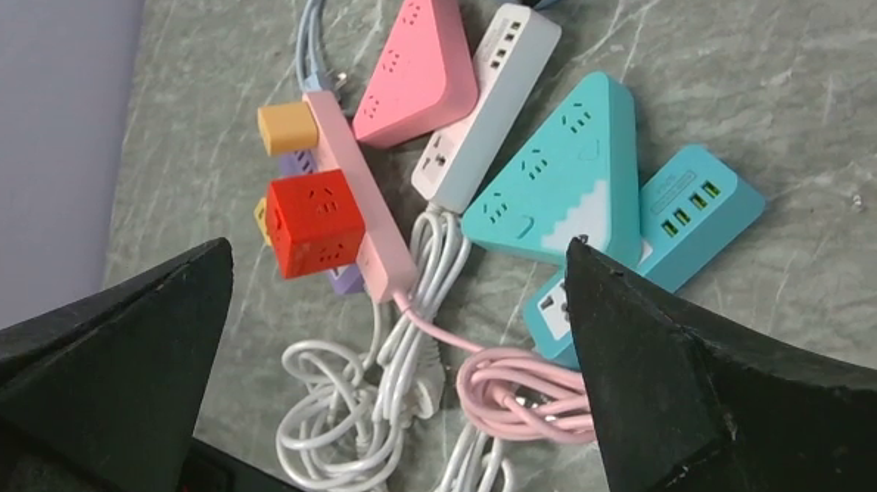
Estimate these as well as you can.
If I tell a helper to swap the red cube socket near (311, 217) with the white adapter near (518, 43), in which direction would they carry the red cube socket near (311, 217) across the image, right or left?
Answer:
right
True or false: from the camera, it is false that the white adapter near (518, 43) is right of the pink power strip near (386, 265)?
Answer:
false
Treated as a south-up map, would the red cube socket near (311, 217) lie to the north of the plug near (423, 87)?
Answer:
yes
